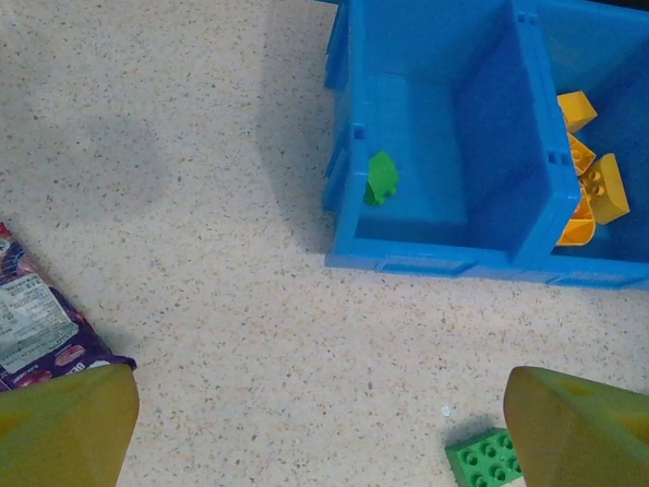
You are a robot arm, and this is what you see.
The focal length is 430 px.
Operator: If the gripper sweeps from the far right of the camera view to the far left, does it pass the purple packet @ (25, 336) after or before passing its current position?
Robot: After.
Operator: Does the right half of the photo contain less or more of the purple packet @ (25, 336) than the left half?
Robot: Less.
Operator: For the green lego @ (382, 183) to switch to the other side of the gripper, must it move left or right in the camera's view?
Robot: Left.
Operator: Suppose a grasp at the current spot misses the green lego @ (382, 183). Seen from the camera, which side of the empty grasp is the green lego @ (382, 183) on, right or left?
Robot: Right.
